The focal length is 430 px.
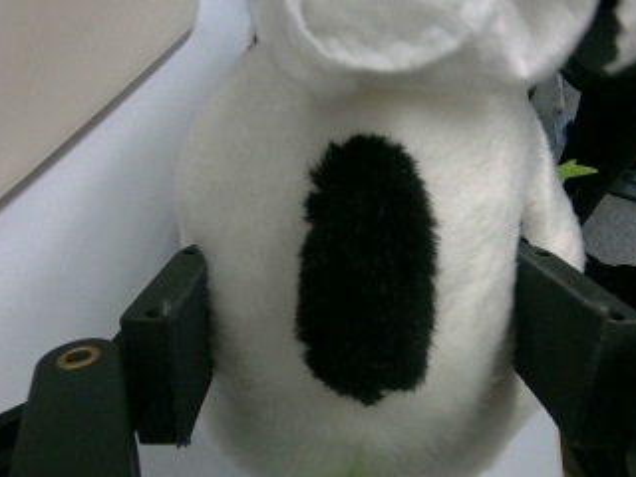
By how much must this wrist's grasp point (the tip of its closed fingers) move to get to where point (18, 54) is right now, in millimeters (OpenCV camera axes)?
(-143, -89, 78)

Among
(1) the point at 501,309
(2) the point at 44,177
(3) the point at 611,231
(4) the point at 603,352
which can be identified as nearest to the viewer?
(4) the point at 603,352

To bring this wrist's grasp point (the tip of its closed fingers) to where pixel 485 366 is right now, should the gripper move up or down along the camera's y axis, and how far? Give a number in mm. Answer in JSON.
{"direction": "down", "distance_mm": 18}

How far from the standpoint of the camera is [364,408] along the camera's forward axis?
0.271 ft

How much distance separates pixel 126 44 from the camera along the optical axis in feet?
0.83

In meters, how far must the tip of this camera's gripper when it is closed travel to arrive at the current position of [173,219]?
0.15

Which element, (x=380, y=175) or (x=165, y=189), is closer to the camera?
(x=380, y=175)

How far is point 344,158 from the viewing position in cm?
7.8

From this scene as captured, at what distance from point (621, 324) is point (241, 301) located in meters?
0.07

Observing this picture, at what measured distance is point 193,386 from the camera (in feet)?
0.26

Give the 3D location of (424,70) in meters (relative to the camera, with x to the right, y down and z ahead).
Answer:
(0.020, -0.031, 0.079)

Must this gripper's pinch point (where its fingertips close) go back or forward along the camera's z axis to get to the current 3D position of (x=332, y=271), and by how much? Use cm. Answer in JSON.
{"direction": "back", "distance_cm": 3.4}

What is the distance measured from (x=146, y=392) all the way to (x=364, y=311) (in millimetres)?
39

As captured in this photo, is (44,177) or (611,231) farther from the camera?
(611,231)

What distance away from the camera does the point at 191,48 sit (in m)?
0.31

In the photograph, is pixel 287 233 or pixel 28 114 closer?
pixel 287 233

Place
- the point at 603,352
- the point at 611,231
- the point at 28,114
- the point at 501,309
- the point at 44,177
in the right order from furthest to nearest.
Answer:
the point at 611,231 > the point at 44,177 > the point at 28,114 > the point at 501,309 > the point at 603,352

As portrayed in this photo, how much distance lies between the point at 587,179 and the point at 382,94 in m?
0.49

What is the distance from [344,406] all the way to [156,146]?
0.722 feet

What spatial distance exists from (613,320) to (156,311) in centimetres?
7.1

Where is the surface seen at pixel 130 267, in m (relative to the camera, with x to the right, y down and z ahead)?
(-0.093, 0.014, 0.213)

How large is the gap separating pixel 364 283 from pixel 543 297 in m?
0.03

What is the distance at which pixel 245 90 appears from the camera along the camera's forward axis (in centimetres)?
8.9

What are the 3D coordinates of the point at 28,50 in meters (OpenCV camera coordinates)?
(-0.131, -0.085, 0.196)

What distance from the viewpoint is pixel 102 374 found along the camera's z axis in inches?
2.34

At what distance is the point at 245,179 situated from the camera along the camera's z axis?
0.281ft

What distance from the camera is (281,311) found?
8.4cm
